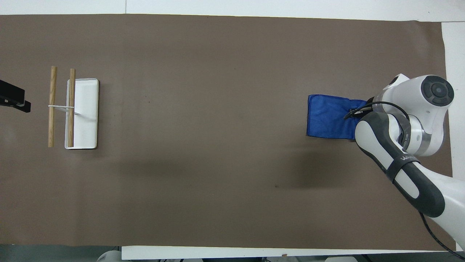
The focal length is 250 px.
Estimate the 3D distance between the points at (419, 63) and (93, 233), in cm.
125.8
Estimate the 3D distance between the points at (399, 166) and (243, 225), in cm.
51.3
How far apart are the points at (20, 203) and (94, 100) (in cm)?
41.4
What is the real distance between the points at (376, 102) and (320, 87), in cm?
23.4
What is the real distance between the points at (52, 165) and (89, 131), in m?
0.170
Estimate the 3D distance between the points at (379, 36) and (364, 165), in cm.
46.0
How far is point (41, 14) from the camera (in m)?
0.889
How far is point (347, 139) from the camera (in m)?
0.846
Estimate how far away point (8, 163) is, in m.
0.836
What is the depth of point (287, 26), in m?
0.884
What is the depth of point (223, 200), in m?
0.835
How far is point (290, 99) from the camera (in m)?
0.860
